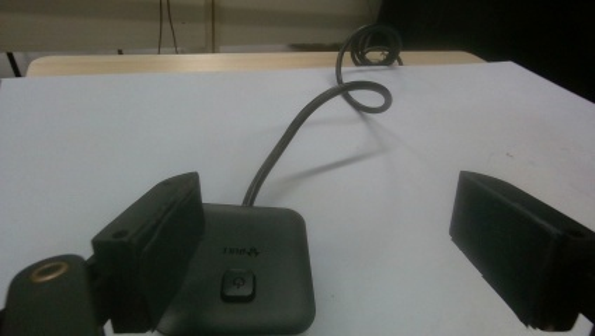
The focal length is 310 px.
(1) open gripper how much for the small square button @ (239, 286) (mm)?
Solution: 12 millimeters.
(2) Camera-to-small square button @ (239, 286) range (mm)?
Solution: 118 millimeters.
